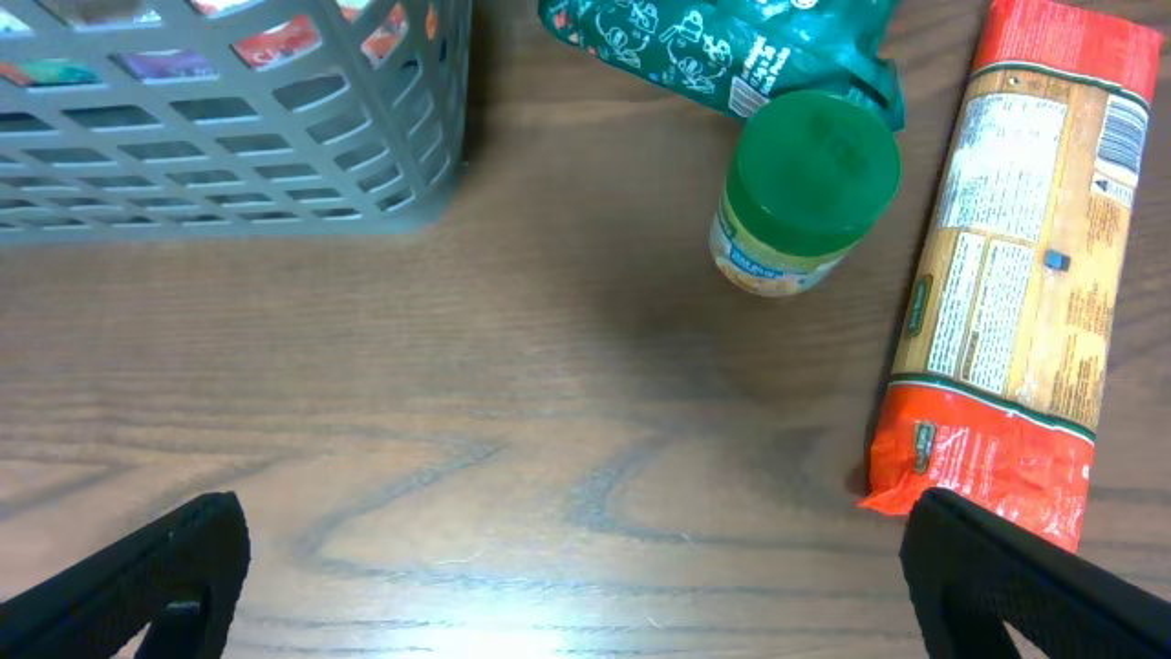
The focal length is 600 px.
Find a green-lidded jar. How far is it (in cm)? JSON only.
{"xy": [815, 171], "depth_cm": 23.7}
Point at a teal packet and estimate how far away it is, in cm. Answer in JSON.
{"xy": [734, 52], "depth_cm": 28.2}
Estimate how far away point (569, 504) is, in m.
0.286
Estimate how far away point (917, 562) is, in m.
0.088
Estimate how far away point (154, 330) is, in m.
0.325
